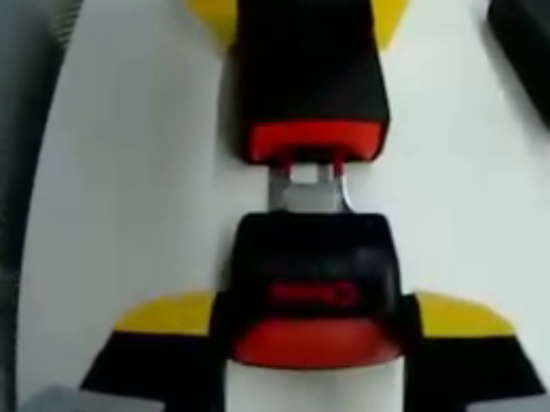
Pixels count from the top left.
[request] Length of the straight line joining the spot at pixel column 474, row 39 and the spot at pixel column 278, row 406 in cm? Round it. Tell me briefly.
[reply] Roughly 18 cm in a straight line.
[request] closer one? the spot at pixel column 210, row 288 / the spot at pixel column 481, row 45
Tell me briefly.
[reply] Going with the spot at pixel column 210, row 288.
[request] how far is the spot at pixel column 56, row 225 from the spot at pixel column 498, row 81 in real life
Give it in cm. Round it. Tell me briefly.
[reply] 19 cm or so.
